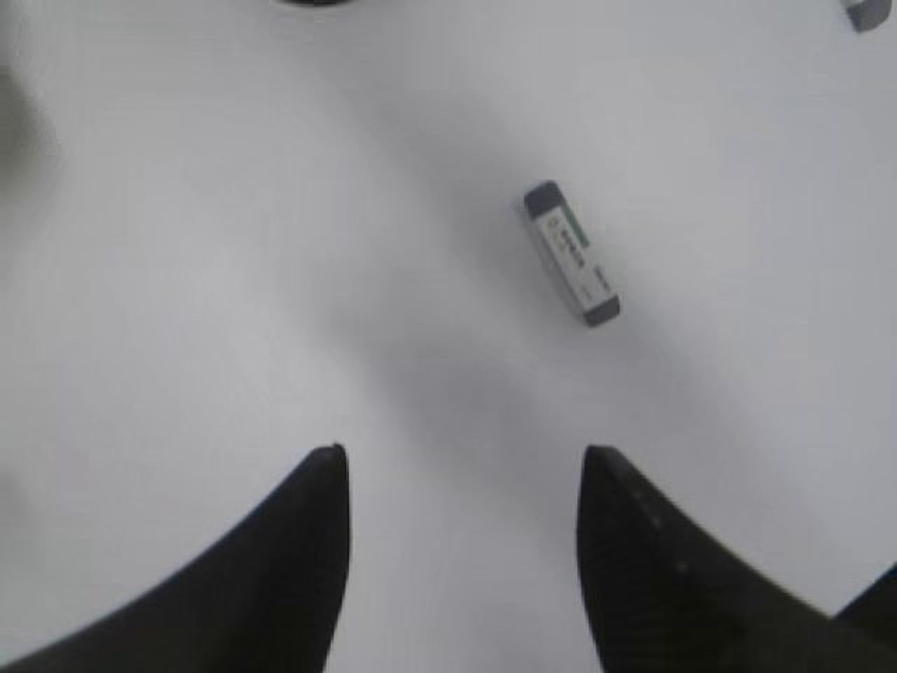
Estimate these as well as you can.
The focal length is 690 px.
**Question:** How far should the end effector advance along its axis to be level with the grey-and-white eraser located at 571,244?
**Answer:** It's 0.175 m.

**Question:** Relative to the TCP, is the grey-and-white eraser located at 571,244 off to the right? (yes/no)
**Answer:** Yes.

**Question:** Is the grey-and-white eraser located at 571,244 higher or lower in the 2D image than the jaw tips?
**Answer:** The grey-and-white eraser located at 571,244 is higher in the 2D image.

